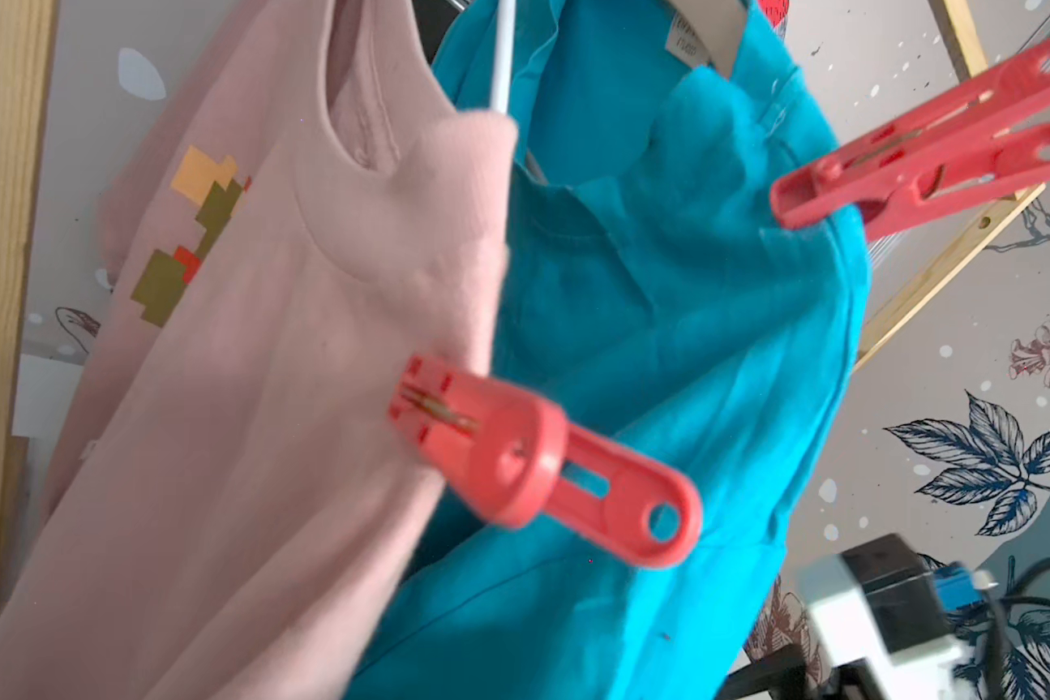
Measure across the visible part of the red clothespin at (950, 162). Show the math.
True size ≈ 2.2 cm
Edge pixels: (922, 105), (972, 207)
Size in the image = √((972 - 922)² + (207 - 105)²) = 114 px
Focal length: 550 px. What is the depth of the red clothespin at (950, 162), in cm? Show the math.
Distance = focal length × true size / size in the image = 550 × 2.2 / 114 = 10.6 cm
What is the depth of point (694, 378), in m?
0.128
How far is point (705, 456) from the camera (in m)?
0.118
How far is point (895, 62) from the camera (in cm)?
69.2
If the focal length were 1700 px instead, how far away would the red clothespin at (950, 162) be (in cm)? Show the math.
Distance = focal length × true size / size in the image = 1700 × 2.2 / 114 = 32.8 cm
